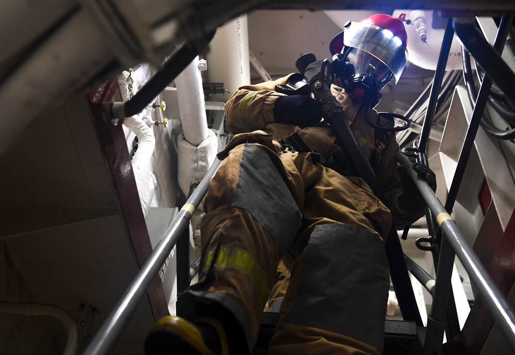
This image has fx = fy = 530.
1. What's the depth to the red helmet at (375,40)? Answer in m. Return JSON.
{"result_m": 2.37}
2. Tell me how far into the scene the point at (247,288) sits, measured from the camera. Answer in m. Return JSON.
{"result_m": 1.43}
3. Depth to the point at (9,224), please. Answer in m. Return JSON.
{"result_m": 1.63}
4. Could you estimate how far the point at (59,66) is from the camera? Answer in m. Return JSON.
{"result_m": 1.10}
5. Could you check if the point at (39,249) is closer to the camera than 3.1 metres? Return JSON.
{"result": true}
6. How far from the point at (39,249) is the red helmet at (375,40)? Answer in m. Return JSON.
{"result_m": 1.62}
